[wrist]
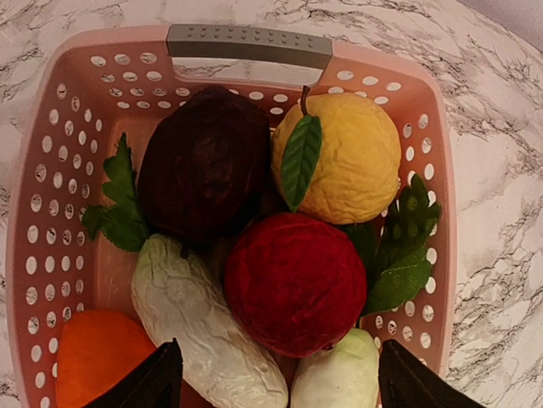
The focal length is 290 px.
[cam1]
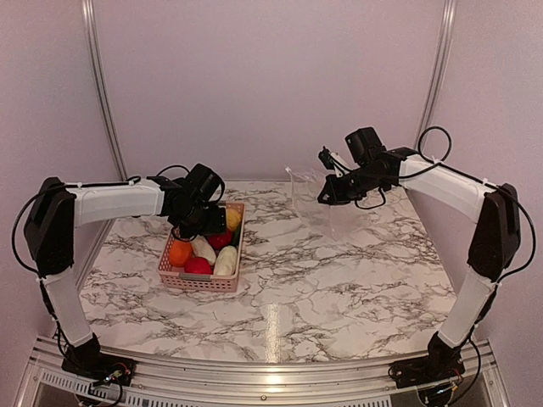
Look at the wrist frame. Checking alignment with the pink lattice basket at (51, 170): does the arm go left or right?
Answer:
Should be left.
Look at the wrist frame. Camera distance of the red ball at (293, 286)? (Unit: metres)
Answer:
Roughly 0.117 meters from the viewpoint.
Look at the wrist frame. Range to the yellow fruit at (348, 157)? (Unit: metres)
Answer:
It's about 0.124 meters away.
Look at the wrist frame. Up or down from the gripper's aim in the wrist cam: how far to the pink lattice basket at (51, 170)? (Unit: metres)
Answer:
Nudge it 0.058 meters up.
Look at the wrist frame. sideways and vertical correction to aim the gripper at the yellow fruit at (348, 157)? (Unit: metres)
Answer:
The offset is 0.031 meters to the right and 0.056 meters up.
